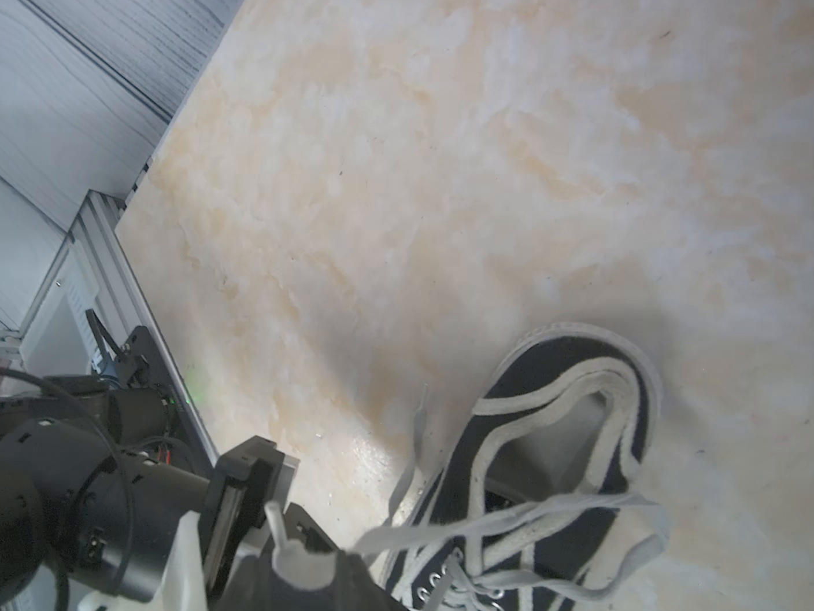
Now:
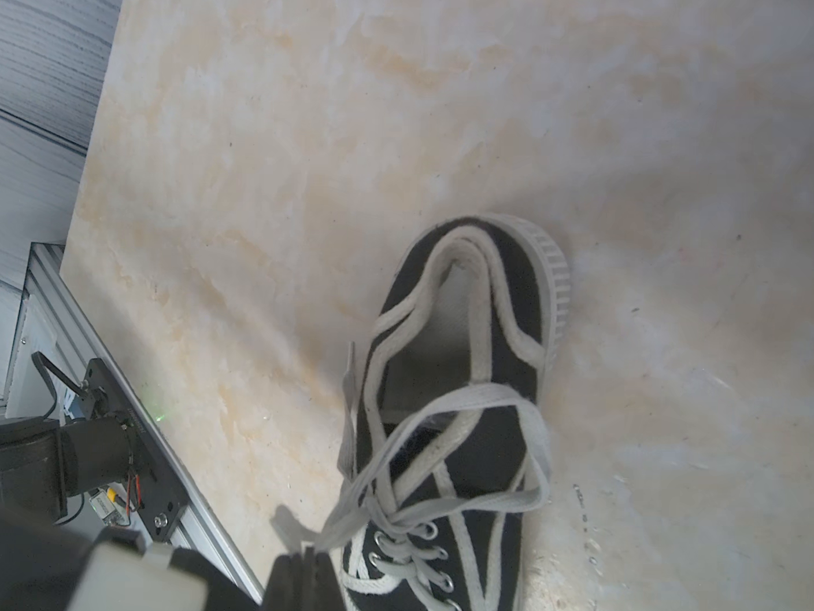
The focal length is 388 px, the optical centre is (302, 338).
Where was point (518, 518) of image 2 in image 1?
[573, 602]
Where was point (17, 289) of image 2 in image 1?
[63, 230]
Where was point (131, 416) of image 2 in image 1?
[171, 392]
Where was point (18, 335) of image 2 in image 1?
[52, 274]
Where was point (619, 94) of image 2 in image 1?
[736, 269]
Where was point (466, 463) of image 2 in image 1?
[548, 547]
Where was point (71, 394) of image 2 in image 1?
[107, 352]
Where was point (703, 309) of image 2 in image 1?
[760, 469]
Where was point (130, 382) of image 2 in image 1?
[175, 359]
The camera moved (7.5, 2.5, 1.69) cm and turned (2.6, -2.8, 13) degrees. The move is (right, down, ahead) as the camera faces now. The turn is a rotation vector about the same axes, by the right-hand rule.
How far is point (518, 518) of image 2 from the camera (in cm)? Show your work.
Match in image 1: (573, 602)
Lens distortion: small, but non-square pixels can throw off triangulation
Estimated depth ≈ 16.2 cm
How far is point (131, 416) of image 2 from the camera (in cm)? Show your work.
Match in image 1: (171, 392)
Lens distortion: small
Without the rotation = (171, 392) rotated by (-2.6, 2.8, -13) degrees = (208, 435)
Shift in x = 208 - 131 = 77 px
Pixels from centre = 208 - 302 = -94 px
Depth = (focal length * move right - pixels from centre * move ahead) / shift = (388 * 7.5 - (-94) * 1.69) / 77 = (2910 - (-158.86)) / 77 = 3068.86 / 77 = 39.9 cm
